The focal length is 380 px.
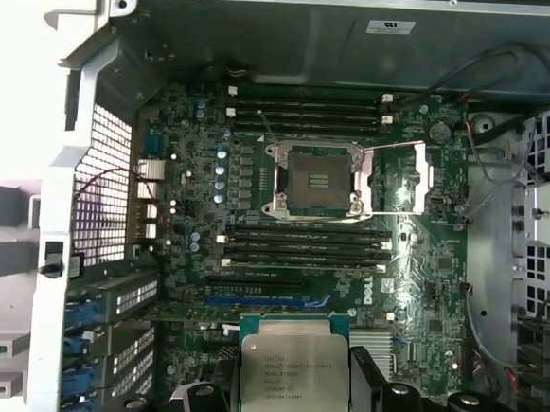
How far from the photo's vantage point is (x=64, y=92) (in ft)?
0.734

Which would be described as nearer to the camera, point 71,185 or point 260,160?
point 71,185

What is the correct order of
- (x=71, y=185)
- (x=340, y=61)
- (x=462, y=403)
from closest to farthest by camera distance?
(x=462, y=403)
(x=71, y=185)
(x=340, y=61)

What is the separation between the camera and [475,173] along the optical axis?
1.197 feet

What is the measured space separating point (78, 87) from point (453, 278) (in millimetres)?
341

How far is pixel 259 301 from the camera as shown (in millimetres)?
342

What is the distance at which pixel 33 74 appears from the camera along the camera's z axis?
0.381 metres

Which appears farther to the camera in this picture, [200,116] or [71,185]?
[200,116]

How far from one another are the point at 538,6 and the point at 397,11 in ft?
0.265

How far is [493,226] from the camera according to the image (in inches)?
14.32

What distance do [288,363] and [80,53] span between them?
203 millimetres

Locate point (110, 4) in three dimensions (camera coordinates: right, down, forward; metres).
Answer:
(-0.094, -0.115, 0.212)

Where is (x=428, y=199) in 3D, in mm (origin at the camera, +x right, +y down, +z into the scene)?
(142, -6, 343)

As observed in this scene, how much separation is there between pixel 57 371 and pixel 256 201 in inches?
8.00

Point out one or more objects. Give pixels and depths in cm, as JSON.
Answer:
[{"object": "cpu", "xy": [288, 372], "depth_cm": 14.2}]

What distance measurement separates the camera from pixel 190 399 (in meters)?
0.101

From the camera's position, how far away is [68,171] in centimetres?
20.4

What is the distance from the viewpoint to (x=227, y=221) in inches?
13.78
